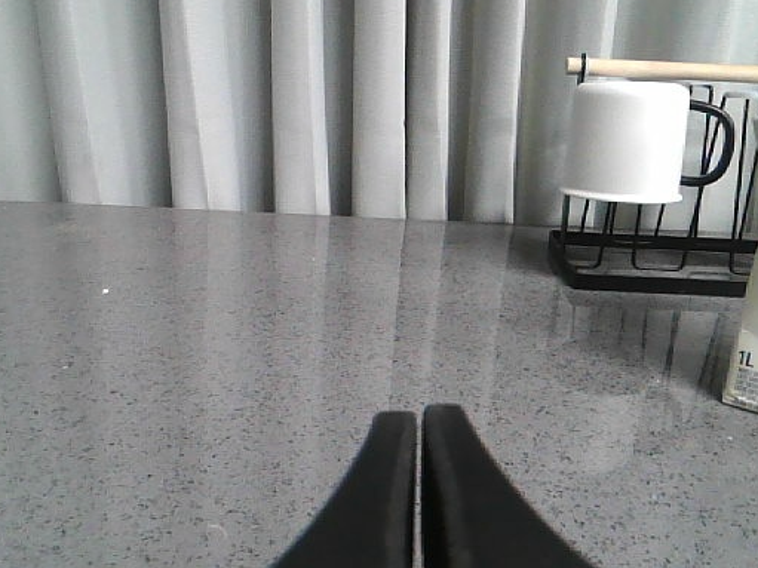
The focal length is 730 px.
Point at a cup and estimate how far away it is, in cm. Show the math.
Pixel: (629, 123)
Opposite edges: (570, 136), (734, 149)
Span in pixels = √((734 - 570)² + (149 - 136)²) = 165 px
True span ≈ 12.5 cm
Distance = focal length × true span / span in pixels = 730 × 12.5 / 165 = 55.3 cm
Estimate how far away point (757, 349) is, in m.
0.404
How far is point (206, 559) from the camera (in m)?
0.279
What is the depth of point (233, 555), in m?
0.281
